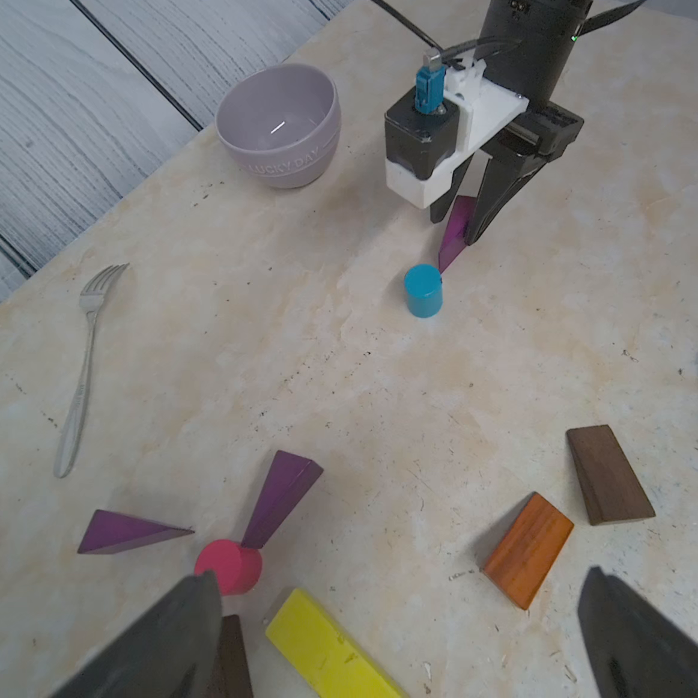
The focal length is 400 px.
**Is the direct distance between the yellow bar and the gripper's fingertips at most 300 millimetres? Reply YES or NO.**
YES

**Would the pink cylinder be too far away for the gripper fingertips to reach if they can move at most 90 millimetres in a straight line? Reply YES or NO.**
YES

